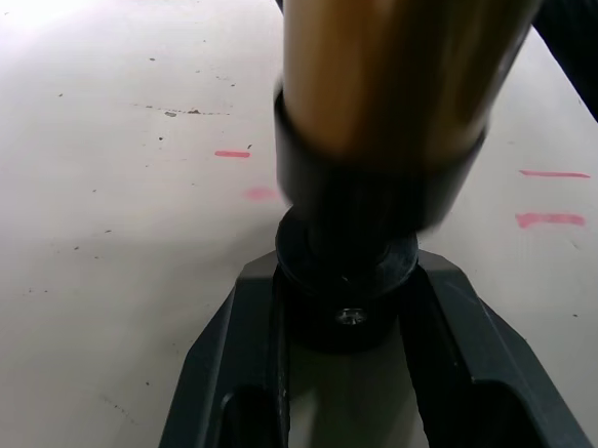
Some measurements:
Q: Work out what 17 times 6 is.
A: 17 times 6 is 102.
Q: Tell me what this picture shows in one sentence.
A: It shows a close view of a gold and black cylindrical object by a black gripper, over a whitish surface with dark specks and reddish marks.
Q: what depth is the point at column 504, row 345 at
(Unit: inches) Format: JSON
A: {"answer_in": 2.5}
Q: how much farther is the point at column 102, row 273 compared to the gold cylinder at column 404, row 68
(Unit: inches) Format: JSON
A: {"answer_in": 1.9}
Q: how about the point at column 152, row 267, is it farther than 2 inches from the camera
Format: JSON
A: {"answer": true}
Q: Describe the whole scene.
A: A gold-coloured cylinder with a black end is seen close up and blurred, above black gripper fingers that reach in from the bottom edge. Behind them is a pale surface with scattered dark specks and a few pink or red marks.
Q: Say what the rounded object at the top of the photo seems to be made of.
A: It looks like shiny metal, though it could be plastic with a metallic finish.
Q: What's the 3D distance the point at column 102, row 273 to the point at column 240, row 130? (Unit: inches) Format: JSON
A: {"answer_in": 2.5}
